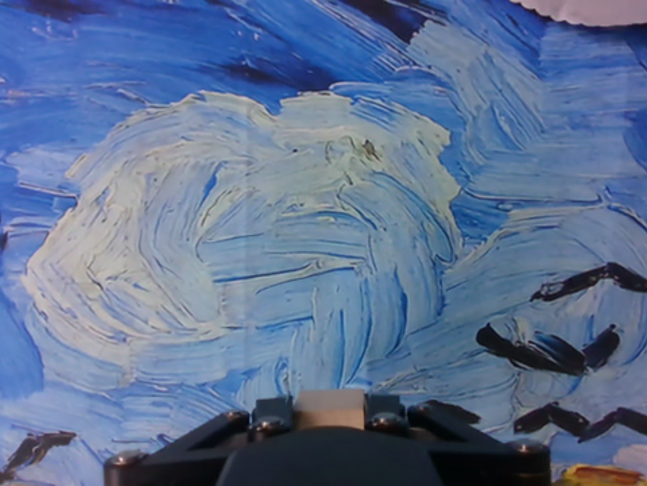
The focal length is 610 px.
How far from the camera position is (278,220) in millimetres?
314

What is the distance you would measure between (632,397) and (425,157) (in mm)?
162

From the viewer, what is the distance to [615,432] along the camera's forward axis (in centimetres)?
31.1

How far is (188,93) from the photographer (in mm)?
312

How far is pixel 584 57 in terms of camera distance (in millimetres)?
301

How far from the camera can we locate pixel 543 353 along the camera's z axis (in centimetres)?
31.1

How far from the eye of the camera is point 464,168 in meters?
0.308

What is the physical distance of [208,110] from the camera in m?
0.312

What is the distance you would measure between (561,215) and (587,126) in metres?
0.046

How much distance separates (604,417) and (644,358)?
0.120 feet

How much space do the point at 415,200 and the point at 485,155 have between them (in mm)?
42

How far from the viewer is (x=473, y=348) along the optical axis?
12.32 inches

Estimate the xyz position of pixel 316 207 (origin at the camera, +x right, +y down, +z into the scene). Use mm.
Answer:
(-4, -18, 313)

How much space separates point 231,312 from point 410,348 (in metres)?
0.095

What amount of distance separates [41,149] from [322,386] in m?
0.190

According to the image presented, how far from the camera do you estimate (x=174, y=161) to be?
315 mm

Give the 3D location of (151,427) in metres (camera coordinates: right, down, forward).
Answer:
(-0.090, 0.096, 0.323)

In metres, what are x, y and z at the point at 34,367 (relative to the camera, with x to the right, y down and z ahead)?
(-0.151, 0.065, 0.324)
